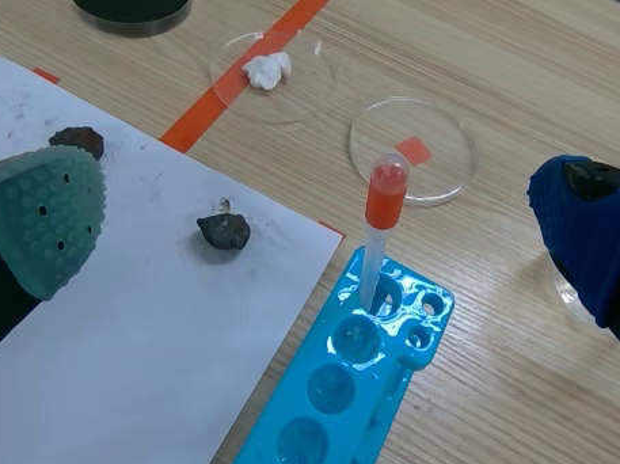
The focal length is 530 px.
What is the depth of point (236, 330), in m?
0.28
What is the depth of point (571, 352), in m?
0.31
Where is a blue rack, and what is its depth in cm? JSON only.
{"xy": [319, 434], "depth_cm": 19.8}
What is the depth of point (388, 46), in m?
0.43
